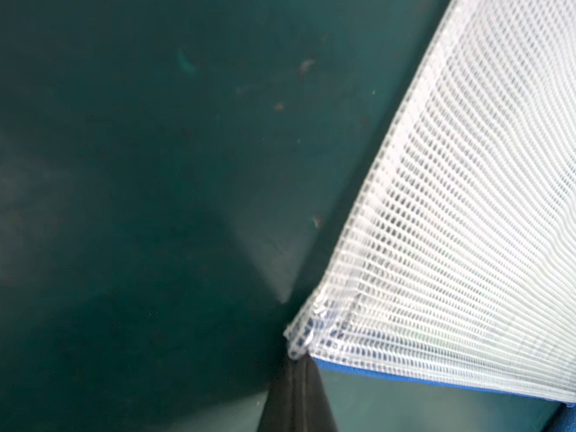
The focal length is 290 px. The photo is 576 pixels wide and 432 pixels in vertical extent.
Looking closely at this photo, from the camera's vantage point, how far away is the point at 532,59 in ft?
0.338

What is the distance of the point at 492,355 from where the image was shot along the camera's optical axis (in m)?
0.147

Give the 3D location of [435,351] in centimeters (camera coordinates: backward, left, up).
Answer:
(-12.2, -6.4, -5.5)

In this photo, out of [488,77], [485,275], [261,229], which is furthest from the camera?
[485,275]

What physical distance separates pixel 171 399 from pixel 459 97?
120 mm

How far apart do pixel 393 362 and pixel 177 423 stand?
0.077 meters

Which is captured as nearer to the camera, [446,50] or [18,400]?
[18,400]

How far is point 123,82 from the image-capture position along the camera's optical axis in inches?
2.17

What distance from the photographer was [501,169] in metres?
0.111

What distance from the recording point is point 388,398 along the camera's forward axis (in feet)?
0.390

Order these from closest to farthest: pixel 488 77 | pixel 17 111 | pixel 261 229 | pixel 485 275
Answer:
pixel 17 111 < pixel 261 229 < pixel 488 77 < pixel 485 275

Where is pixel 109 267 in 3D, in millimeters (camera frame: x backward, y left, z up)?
(-63, 37, -10)

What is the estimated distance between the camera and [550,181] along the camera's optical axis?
0.130 meters

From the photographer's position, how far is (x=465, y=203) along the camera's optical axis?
0.350ft

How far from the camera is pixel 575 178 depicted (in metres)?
0.141

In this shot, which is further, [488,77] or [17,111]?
[488,77]

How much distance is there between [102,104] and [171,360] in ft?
0.187

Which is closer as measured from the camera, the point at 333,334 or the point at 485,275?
the point at 333,334

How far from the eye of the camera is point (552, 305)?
0.167 meters

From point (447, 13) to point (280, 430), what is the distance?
0.114 metres

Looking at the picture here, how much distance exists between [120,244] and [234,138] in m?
0.032

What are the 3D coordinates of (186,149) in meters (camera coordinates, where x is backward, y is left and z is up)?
(-0.062, 0.021, 0.013)

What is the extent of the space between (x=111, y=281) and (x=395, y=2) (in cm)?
9.4
